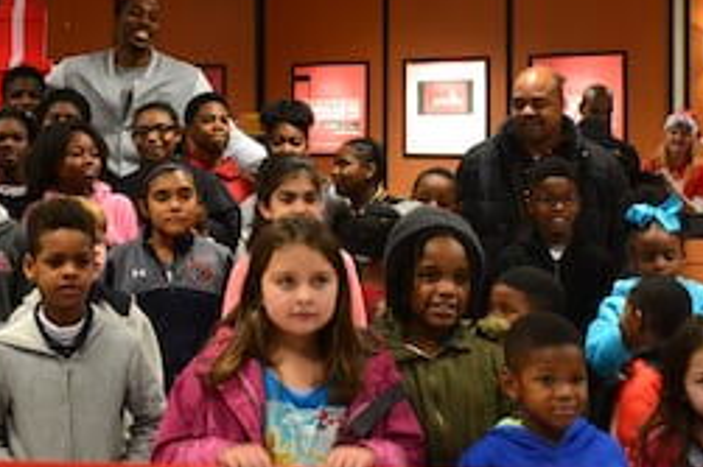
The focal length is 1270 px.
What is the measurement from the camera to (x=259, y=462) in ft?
7.05

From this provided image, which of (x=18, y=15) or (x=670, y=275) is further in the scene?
(x=18, y=15)

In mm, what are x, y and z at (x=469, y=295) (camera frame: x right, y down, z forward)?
(283, 146, 3092)

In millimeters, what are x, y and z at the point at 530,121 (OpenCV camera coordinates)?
(583, -366, 4127)

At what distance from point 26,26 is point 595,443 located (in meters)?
8.92

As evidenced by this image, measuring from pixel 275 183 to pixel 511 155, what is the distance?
97 cm

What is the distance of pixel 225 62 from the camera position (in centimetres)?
1291

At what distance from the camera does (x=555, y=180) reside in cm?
392

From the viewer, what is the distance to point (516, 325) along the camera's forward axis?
2.65 meters

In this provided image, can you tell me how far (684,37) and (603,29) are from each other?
69 centimetres

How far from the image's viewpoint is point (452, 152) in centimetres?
1185

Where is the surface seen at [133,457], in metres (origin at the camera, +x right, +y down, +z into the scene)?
(-0.50, 0.50, 2.92)

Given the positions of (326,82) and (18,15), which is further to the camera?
(326,82)

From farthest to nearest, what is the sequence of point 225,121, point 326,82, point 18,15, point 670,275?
point 326,82 > point 18,15 > point 225,121 > point 670,275

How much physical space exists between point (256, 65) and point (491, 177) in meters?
9.05

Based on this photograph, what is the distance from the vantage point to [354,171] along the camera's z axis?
15.7 ft

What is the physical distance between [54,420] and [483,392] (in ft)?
3.07

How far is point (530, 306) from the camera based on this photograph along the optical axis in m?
3.23

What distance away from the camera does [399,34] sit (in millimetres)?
12023

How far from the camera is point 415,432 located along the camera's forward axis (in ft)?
8.21

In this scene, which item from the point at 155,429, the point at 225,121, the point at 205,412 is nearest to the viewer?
the point at 205,412

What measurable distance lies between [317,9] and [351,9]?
0.42 metres

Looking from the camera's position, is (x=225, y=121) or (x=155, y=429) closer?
(x=155, y=429)
